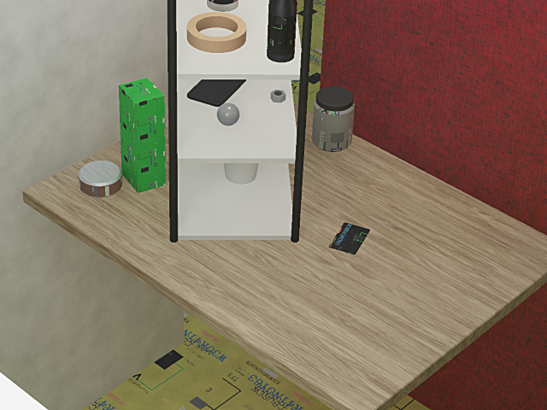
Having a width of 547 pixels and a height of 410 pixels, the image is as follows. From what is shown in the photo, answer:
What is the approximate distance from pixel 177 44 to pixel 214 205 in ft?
1.181

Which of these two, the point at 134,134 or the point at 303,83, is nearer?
the point at 303,83

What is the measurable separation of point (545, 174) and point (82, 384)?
130.0 cm

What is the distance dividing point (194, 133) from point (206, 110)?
82mm

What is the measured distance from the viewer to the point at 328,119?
2763mm

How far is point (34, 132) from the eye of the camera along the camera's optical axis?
2.923 metres

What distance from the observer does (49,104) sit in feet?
9.583

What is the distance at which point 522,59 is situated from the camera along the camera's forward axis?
9.325 ft

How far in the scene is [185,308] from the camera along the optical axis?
8.003ft

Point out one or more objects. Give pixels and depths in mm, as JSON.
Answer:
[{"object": "card", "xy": [349, 238], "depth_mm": 2582}, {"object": "box", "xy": [143, 134], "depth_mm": 2601}]

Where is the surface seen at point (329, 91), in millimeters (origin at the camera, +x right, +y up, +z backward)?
(115, 232, -2788)

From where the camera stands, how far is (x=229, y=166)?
2673 mm

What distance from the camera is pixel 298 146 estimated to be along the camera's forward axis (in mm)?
2438

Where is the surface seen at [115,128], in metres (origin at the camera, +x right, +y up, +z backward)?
(-0.361, 0.175, -3.117)

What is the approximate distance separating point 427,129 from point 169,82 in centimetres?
94.0

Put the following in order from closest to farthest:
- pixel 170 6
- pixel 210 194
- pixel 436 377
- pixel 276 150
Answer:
pixel 170 6 < pixel 276 150 < pixel 210 194 < pixel 436 377

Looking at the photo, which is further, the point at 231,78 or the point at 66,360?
the point at 66,360

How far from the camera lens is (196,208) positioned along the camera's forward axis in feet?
8.611
